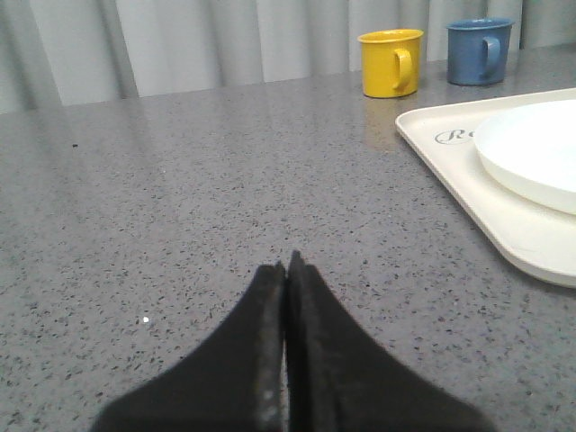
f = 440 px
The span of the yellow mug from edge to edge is 68 mm.
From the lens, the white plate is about 354 mm away.
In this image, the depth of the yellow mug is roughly 520 mm.
